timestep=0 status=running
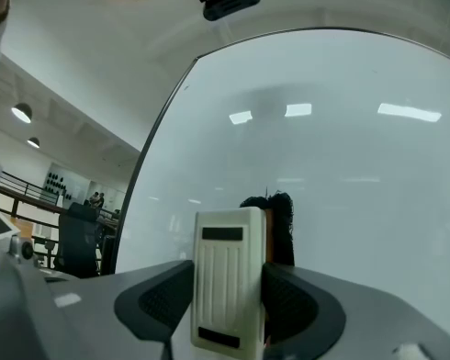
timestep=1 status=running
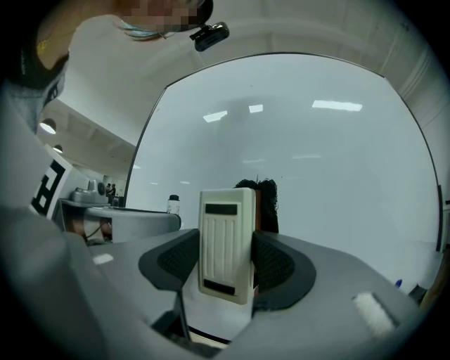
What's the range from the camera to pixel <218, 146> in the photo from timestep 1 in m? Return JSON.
{"answer_m": 0.201}
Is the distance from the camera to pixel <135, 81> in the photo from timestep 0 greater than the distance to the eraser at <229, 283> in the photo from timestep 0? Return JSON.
{"answer": true}
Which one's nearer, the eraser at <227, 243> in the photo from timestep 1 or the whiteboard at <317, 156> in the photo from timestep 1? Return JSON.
{"answer": "eraser"}
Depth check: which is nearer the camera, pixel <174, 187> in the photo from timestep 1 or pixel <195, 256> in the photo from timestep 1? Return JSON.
{"answer": "pixel <195, 256> in the photo from timestep 1"}
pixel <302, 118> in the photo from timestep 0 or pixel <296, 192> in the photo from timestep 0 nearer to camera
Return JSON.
{"answer": "pixel <296, 192> in the photo from timestep 0"}
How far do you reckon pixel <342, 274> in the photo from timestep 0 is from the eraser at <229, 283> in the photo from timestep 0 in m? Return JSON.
{"answer_m": 0.090}
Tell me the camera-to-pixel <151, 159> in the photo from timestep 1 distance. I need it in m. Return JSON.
{"answer_m": 0.271}
